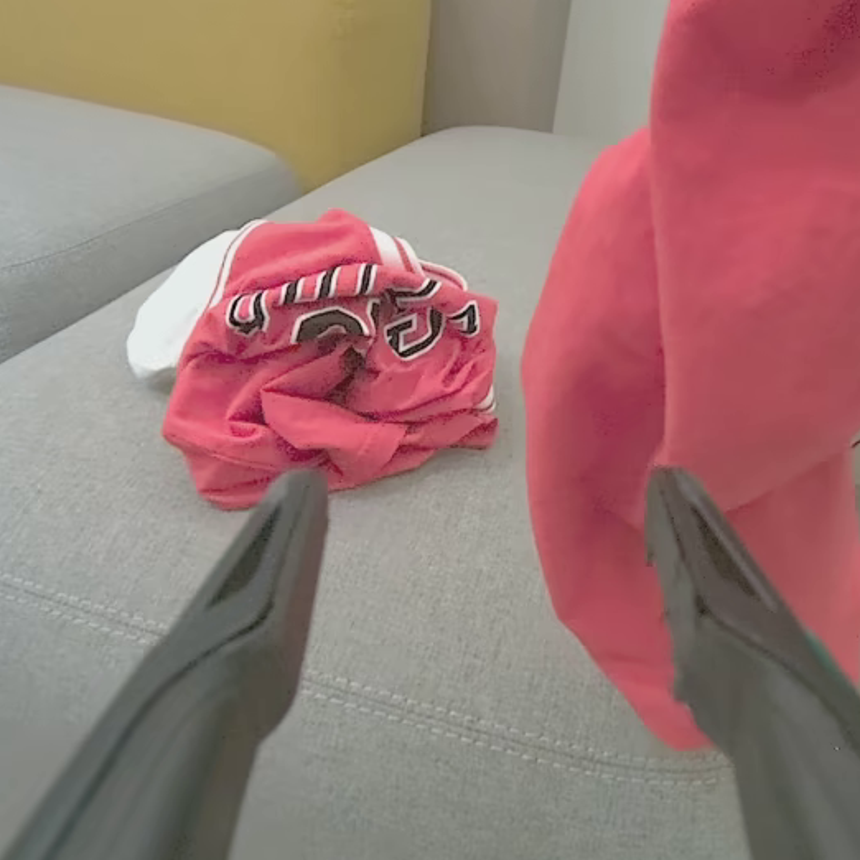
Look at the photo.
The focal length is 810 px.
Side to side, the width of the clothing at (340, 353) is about 6.7 inches.
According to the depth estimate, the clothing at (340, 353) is 16.3 inches from the camera.
